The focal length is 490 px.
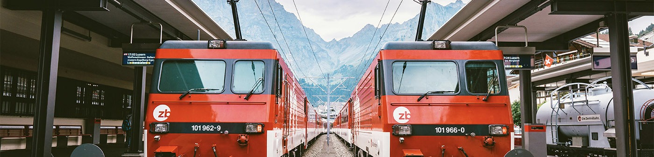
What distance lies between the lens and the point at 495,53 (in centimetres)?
704

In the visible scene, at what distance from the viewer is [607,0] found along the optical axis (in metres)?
9.19

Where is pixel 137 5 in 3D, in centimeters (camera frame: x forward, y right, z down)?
(1041, -405, -157)

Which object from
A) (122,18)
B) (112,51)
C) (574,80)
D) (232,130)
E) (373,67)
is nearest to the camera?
(232,130)

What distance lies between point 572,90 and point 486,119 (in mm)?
8041

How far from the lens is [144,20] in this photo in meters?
11.5

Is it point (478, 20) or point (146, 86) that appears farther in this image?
point (146, 86)

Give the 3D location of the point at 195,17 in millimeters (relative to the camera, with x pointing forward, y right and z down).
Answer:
(12359, -3353, -1567)

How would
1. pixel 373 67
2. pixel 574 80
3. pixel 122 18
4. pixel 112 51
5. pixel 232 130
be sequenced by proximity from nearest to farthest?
pixel 232 130
pixel 373 67
pixel 122 18
pixel 112 51
pixel 574 80

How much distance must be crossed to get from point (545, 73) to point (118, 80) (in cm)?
2318

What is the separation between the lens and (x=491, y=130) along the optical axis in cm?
668

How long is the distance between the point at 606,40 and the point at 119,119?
129 feet

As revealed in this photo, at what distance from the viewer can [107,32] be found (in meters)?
12.7

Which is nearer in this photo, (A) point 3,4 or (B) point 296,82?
(A) point 3,4

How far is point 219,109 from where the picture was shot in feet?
22.0

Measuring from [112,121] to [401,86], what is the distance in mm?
18168

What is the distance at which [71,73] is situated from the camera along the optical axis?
17734 mm

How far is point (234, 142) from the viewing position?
21.9ft

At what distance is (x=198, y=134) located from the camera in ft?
21.8

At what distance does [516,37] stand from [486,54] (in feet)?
28.0

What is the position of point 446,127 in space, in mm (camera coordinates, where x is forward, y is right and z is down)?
(6766, 1667, 682)

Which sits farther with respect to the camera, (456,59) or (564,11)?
(564,11)

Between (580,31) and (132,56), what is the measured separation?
11366mm
